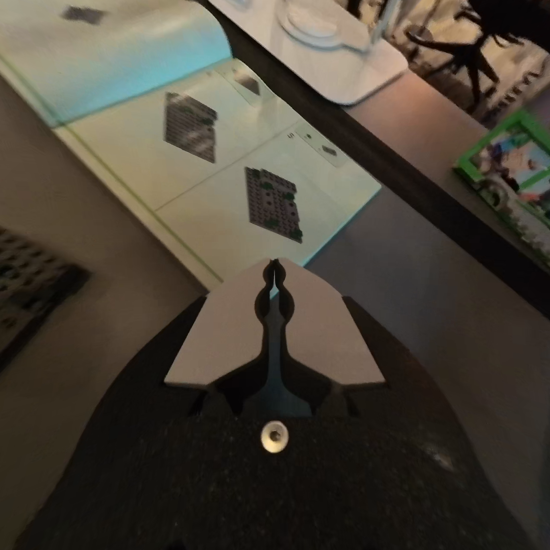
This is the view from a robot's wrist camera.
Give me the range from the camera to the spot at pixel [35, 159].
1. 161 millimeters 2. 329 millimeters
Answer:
1.
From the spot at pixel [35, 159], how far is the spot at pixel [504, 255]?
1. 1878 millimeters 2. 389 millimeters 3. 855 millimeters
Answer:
2.
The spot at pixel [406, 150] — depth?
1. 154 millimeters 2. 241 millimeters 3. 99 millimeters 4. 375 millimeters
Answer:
2.
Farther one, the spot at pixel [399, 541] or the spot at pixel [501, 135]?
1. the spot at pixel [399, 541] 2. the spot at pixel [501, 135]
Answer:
2.
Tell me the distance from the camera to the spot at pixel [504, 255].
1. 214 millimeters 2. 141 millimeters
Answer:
1.
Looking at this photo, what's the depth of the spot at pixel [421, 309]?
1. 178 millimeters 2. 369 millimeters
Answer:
1.
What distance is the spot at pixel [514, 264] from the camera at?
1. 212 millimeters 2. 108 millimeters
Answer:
1.
